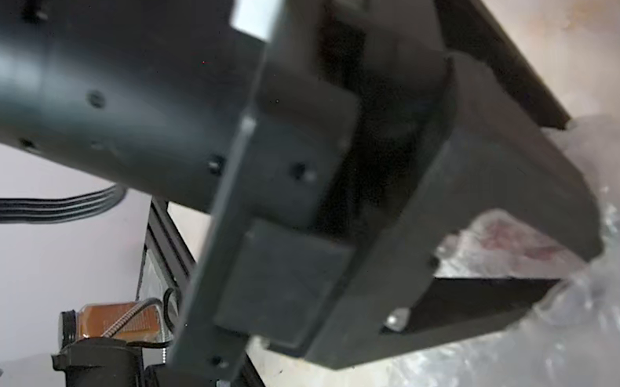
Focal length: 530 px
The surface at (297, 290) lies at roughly 4 inches from the camera.
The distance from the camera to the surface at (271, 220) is 3 inches.
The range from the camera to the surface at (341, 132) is 3 inches.
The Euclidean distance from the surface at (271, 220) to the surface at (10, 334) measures 31 inches.
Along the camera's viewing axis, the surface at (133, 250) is 30 inches out.
